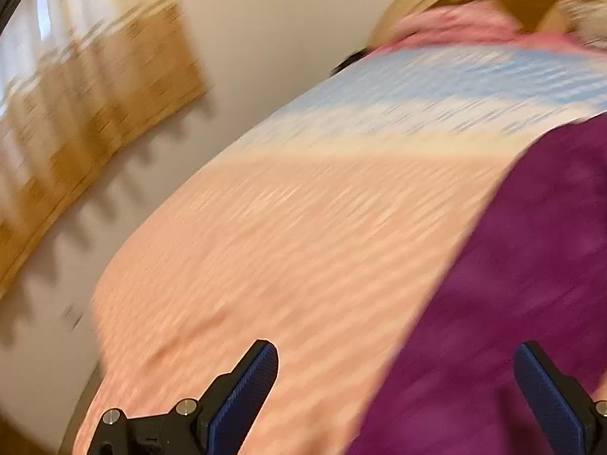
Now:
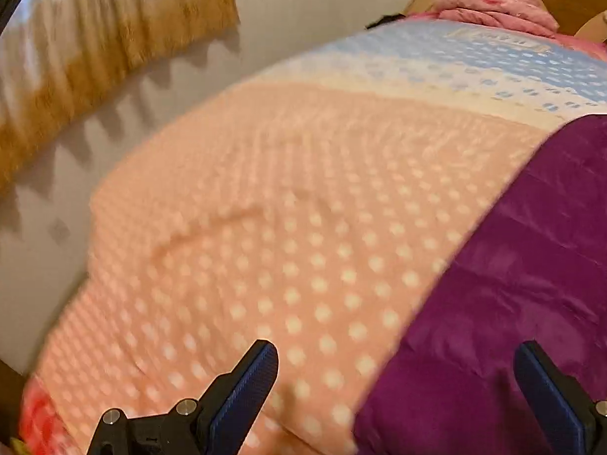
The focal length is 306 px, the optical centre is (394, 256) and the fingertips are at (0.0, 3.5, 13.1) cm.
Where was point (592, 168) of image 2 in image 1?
[556, 195]
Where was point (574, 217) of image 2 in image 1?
[537, 265]
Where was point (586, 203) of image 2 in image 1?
[551, 243]
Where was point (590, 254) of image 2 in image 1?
[557, 308]
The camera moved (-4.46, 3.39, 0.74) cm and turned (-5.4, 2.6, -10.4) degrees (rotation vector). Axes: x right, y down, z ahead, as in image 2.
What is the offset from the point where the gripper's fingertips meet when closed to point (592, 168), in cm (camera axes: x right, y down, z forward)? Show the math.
In image 1: (556, 195)
Lens distortion: too large to triangulate
Depth by eye ≈ 23.9 cm
Right of the camera ≈ 19.0 cm
Down from the camera ≈ -8.4 cm
Offset = (right, down, depth) - fingertips = (19.0, -8.4, 23.9) - (0.0, 3.5, 13.1) = (19.0, -11.9, 10.8) cm
Would closing now pinch that exact spot? no
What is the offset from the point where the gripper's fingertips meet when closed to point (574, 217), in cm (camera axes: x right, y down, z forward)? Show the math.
In image 1: (537, 265)
Lens distortion: too large to triangulate
Depth by eye ≈ 19.5 cm
Right of the camera ≈ 13.2 cm
Down from the camera ≈ -2.9 cm
Offset = (right, down, depth) - fingertips = (13.2, -2.9, 19.5) - (0.0, 3.5, 13.1) = (13.2, -6.4, 6.4) cm
Would closing now pinch that exact spot? no
